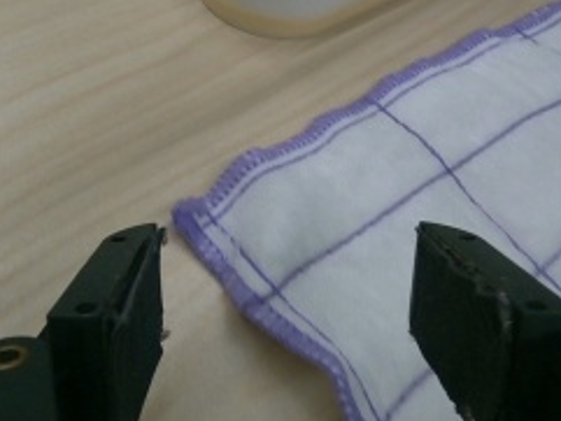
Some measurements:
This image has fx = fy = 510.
What's the depth of the cloth @ (501, 154) in this frame, in inches? Answer in JSON. Answer: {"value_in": 7.7}
Compared with point (282, 343), is point (515, 54) closer to the camera? Answer in JSON. Answer: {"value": false}
Please verify whether the lens is less than 4.4 in from point (313, 26). Answer in JSON. Answer: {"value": false}
Tell me the distance between the camera and point (189, 191). In inches, please. Answer in JSON. Answer: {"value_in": 6.4}
